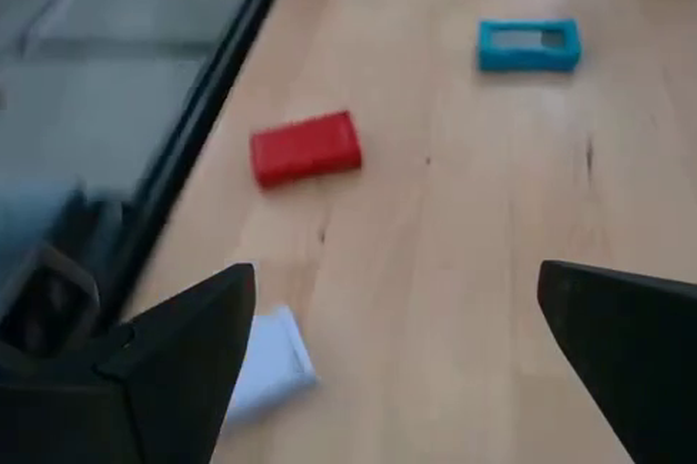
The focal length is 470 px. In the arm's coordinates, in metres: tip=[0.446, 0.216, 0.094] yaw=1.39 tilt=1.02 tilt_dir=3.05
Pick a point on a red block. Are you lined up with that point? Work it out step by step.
Red block: at (306, 149)
Going straight down, the gripper lands at: (420, 404)
Gap right in the picture ~ -0.054 m
Gap up in the picture ~ 0.133 m
Picture right, in the arm's axes = (cos(yaw), sin(yaw)) = (cos(1.39), sin(1.39)) = (0.180, 0.984)
Picture up, in the arm's axes = (-sin(yaw), cos(yaw)) = (-0.984, 0.180)
Move = gap right * picture right + gap up * picture up = -0.054 * (0.180, 0.984) + 0.133 * (-0.984, 0.180) = (-0.141, -0.029) m
Target = tip + move = (0.446, 0.216) + (-0.141, -0.029) = (0.305, 0.187) m
Distance to move = sqrt((-0.141)**2 + (-0.029)**2) = 0.144 m
Lined up (within 0.02 m)? 0.144 >= 0.02, so no
